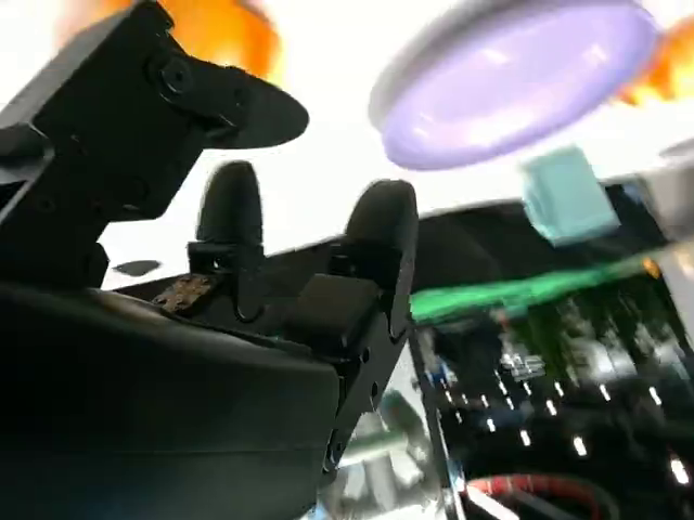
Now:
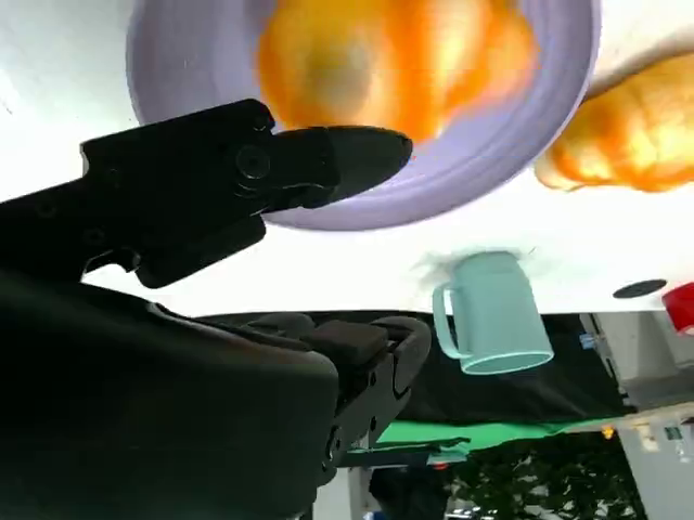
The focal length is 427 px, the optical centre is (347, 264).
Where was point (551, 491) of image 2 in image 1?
[593, 324]
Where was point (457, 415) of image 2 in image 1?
[520, 271]
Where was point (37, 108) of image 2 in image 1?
[298, 135]
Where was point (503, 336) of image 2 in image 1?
[576, 208]
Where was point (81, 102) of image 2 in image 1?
[325, 125]
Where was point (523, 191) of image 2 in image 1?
hidden
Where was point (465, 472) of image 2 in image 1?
[513, 321]
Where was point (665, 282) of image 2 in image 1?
out of view
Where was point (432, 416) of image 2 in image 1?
[501, 276]
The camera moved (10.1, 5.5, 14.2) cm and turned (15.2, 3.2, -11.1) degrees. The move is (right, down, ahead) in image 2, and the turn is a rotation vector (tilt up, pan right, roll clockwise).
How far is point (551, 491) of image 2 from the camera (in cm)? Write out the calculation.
Same point in image 1: (593, 324)
Lens distortion: small
Corrected for the turn = (593, 324) rotated by (-15.2, -3.2, 11.1) degrees = (555, 491)
Disparity in x = 555 - 551 = 4 px, too small to triangulate
Depth ~ 328.6 cm
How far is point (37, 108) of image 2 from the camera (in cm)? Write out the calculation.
Same point in image 1: (298, 135)
Lens distortion: small
Corrected for the turn = (298, 135) rotated by (-15.2, -3.2, 11.1) degrees = (291, 242)
Disparity in x = 291 - 37 = 254 px
Pixels from centre = 291 - 347 = -56 px
Depth = (focal length * move right - pixels from centre * move ahead) / disparity = (427 * 10.1 - (-56) * 14.2) / 254 = (4312.7 - (-795.2)) / 254 = 5107.9 / 254 = 20.1 cm
